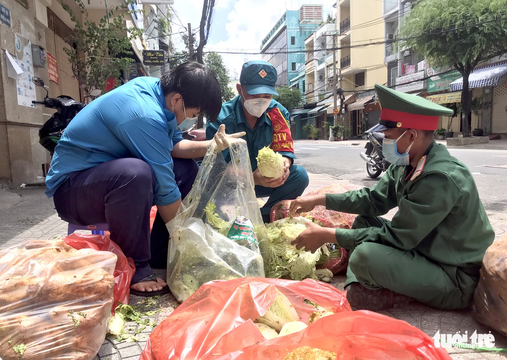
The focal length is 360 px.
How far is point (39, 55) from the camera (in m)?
6.176
